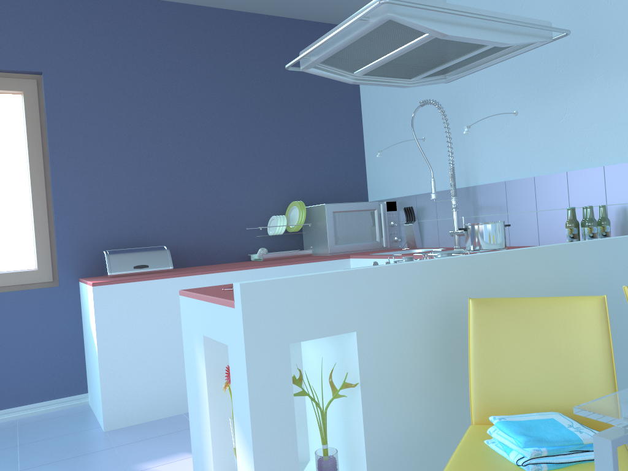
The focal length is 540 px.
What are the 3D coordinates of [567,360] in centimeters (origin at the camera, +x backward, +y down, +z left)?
(-139, 32, -65)

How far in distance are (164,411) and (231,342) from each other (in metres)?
1.63

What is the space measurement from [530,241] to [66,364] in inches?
108

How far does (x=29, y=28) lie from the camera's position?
3.16 metres

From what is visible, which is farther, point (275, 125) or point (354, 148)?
point (354, 148)

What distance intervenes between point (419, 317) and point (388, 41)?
39.1 inches

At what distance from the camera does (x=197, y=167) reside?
11.9ft

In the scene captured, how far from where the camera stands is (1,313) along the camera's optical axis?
10.00ft

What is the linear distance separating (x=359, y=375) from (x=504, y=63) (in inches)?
87.2

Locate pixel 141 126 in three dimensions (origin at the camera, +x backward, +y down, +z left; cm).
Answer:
(-345, -70, 109)

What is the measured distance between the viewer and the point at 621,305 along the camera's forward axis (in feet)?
7.21

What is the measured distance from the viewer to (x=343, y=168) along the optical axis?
4.18 meters

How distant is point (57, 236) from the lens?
3.20m

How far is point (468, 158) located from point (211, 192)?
5.52ft

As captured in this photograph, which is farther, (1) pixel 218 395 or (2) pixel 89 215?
(2) pixel 89 215

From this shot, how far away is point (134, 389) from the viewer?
2.81 m

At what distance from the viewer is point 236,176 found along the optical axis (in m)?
3.75

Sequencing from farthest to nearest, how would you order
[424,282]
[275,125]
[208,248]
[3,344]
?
[275,125] → [208,248] → [3,344] → [424,282]

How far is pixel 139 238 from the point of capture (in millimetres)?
3424

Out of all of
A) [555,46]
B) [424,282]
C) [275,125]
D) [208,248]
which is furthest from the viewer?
[275,125]

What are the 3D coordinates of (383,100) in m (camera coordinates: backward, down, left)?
(-4.03, -1.00, -0.52)

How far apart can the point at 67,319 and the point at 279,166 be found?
1718mm

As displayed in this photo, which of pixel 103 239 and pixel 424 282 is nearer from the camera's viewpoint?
pixel 424 282
